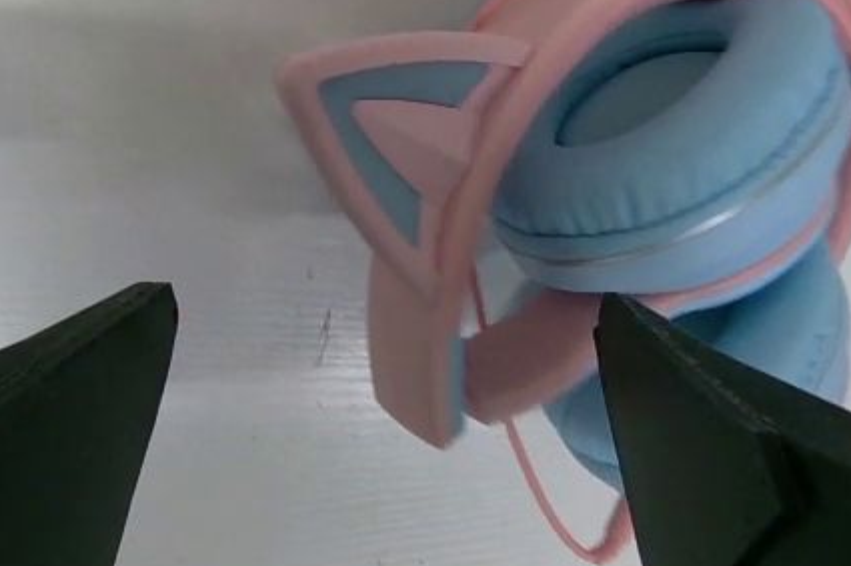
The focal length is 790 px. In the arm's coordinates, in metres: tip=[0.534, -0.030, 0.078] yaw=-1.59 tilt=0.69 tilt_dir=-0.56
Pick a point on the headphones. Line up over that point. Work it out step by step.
Headphones: pixel (663, 117)
Going straight down, the gripper lands at: (297, 218)
Gap right in the image: about 0.058 m
Gap up in the image: about 0.034 m
Image right, in the arm's axes = (cos(yaw), sin(yaw)) = (cos(-1.59), sin(-1.59)) = (-0.019, -1.000)
Image up, in the arm's axes = (-sin(yaw), cos(yaw)) = (1.000, -0.019)
Move = gap right * image right + gap up * image up = 0.058 * (-0.019, -1.000) + 0.034 * (1.000, -0.019) = (0.033, -0.059) m
Target = tip + move = (0.534, -0.030) + (0.033, -0.059) = (0.567, -0.089) m
Distance to move = sqrt(0.033^2 + (-0.059)^2) = 0.068 m
Lined up before moving (within 0.02 m)? 0.068 >= 0.02, so no
